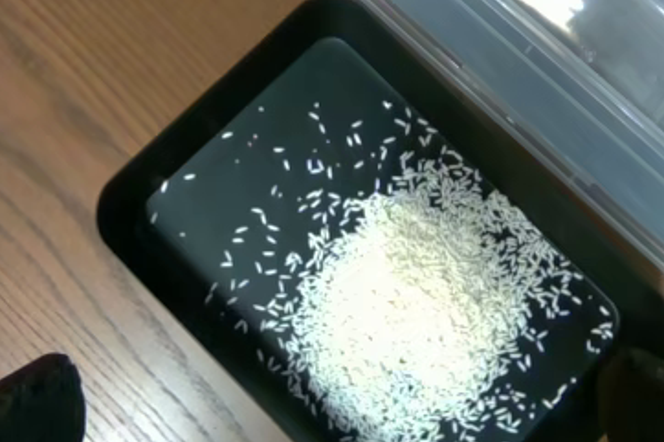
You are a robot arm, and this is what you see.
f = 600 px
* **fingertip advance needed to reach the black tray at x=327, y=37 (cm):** 29.0
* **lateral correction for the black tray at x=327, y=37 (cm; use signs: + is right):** -0.7
